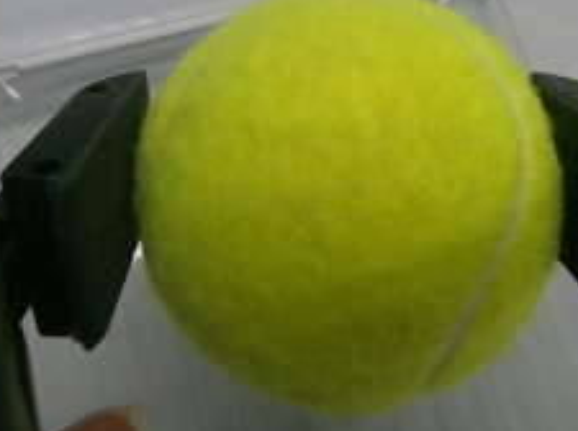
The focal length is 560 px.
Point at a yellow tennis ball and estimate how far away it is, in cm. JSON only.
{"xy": [348, 198], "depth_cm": 7.8}
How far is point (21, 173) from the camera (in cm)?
7.5
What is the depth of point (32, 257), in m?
0.08
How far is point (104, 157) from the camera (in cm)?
8.6
